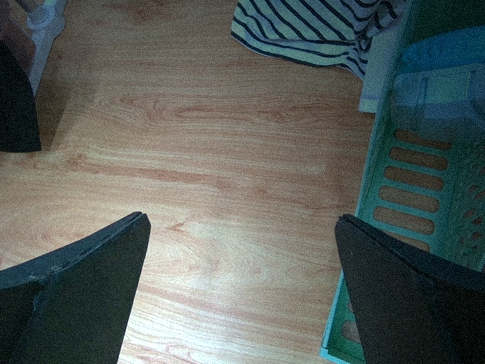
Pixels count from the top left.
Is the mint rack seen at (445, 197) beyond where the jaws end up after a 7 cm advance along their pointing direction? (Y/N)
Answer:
Y.
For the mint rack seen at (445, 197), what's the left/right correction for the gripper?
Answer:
My estimate is 20.6 cm right.
